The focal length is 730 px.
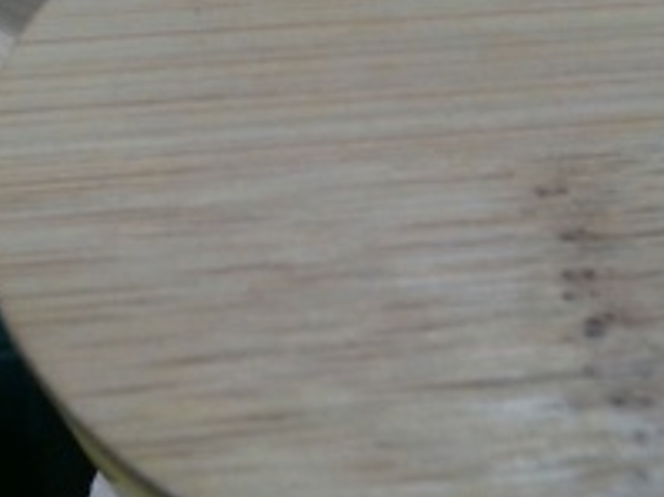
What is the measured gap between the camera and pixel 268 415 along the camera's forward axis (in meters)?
0.038

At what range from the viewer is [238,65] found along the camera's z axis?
51mm

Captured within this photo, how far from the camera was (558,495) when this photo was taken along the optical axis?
3.7 cm

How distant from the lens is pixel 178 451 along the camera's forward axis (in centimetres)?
3.7

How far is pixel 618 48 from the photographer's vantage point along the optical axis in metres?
0.053

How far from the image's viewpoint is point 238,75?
5.0 cm

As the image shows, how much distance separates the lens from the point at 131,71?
50 millimetres

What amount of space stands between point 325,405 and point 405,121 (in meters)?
0.020

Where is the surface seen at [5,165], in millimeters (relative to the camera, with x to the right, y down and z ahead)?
(-21, -5, 45)

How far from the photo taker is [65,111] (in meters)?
0.048

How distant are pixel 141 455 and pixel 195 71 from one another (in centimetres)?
2.6

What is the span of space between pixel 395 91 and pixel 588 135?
0.043 feet

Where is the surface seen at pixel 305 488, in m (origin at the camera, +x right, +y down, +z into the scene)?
(-0.001, 0.012, 0.036)
